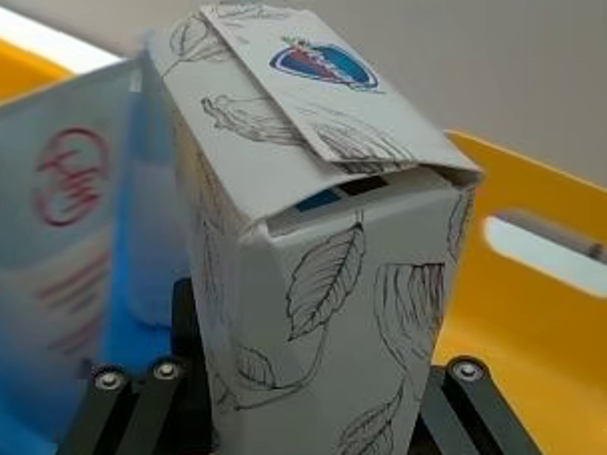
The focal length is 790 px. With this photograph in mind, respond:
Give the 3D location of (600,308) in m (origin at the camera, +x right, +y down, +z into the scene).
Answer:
(0.161, 0.044, 0.439)

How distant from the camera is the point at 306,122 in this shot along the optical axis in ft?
0.357

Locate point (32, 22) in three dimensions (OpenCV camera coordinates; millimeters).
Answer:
(-247, -187, 698)

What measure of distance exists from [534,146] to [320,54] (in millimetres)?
452

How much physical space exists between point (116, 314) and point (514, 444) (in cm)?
32.1

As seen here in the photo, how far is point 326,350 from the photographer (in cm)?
11.0

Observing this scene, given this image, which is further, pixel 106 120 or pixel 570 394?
pixel 570 394

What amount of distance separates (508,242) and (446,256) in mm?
476

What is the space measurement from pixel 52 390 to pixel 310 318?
257 millimetres

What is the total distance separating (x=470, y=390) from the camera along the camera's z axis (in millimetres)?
150

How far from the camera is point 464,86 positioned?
0.548 meters

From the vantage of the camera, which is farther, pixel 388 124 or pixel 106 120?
pixel 106 120

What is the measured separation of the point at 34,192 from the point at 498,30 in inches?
13.63

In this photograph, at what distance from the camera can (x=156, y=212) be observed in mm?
375

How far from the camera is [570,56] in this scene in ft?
1.648

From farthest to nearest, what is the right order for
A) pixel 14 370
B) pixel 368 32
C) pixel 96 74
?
pixel 368 32, pixel 14 370, pixel 96 74

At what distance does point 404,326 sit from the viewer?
4.47 inches

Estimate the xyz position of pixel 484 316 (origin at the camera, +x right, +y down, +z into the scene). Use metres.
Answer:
(0.106, 0.053, 0.474)

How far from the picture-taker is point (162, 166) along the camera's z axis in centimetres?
35.5

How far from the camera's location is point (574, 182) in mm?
403

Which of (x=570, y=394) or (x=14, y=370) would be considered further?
(x=570, y=394)

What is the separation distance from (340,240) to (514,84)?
46.3 cm

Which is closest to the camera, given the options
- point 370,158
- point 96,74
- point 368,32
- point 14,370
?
point 370,158
